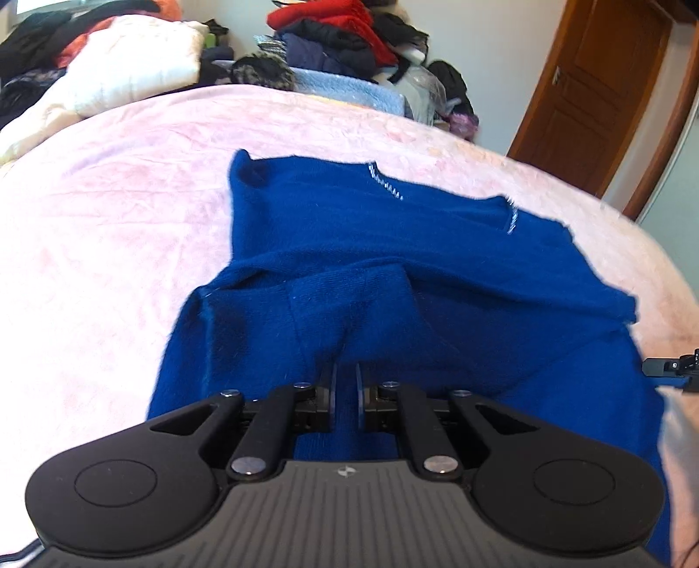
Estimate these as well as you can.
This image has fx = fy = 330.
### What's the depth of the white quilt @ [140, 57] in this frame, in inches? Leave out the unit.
15

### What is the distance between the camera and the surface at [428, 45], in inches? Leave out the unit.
64

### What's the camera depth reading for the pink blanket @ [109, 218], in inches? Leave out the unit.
9

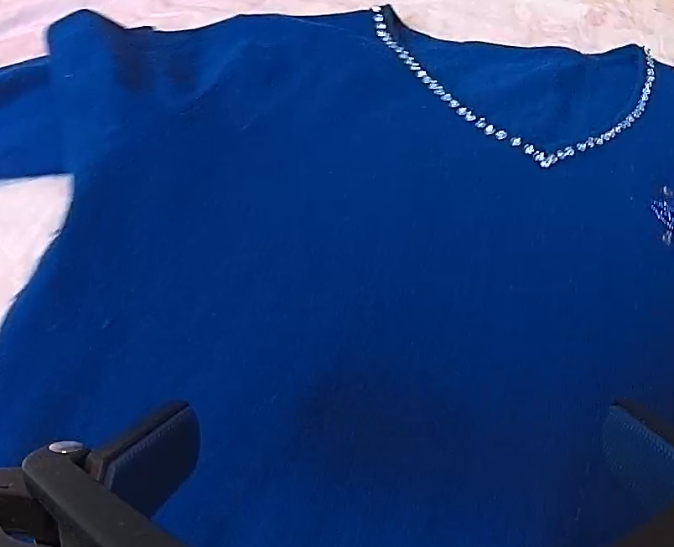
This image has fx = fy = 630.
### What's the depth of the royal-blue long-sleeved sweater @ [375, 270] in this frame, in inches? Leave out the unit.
9

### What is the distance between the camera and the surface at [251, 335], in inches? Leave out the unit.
9

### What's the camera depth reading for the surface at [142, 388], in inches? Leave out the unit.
8

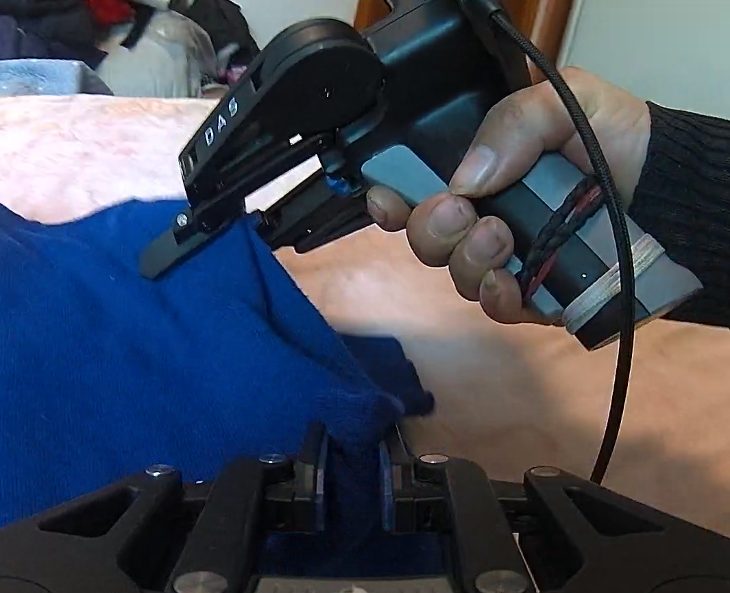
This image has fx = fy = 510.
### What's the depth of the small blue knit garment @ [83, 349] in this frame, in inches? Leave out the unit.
7

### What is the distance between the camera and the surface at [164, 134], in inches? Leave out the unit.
20

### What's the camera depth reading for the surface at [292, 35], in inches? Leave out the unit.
6

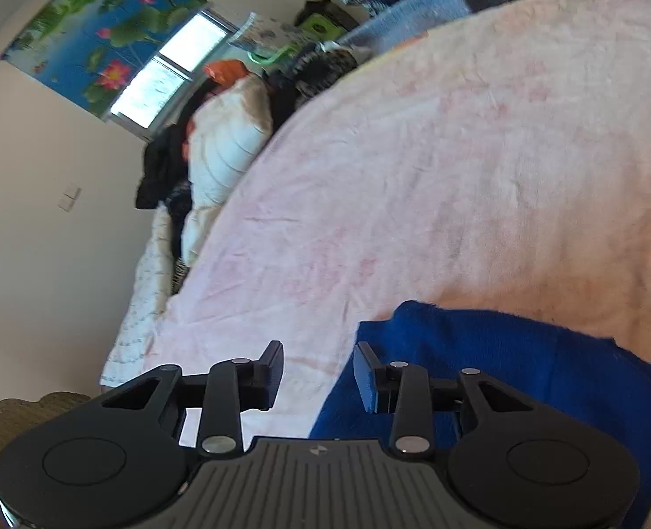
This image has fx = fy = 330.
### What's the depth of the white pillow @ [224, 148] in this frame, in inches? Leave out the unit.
27

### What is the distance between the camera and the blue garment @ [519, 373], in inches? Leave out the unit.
5

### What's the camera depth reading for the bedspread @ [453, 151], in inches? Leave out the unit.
10

